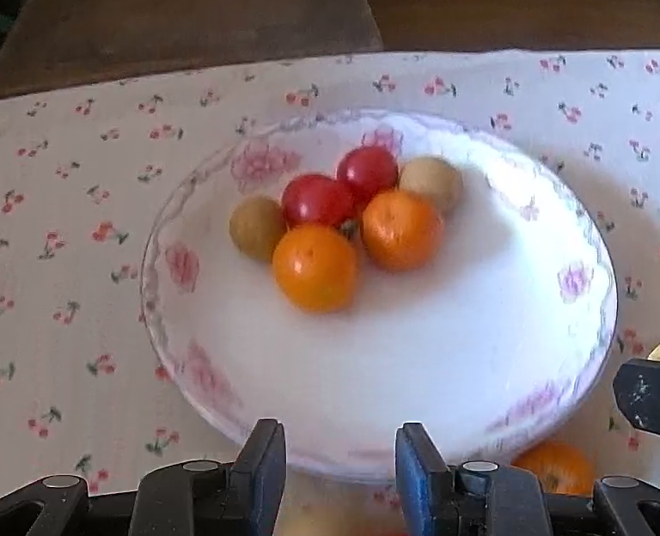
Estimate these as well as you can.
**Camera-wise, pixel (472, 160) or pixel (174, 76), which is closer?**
Pixel (472, 160)

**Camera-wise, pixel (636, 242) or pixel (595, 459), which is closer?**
Pixel (595, 459)

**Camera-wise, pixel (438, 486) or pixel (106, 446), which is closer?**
Pixel (438, 486)

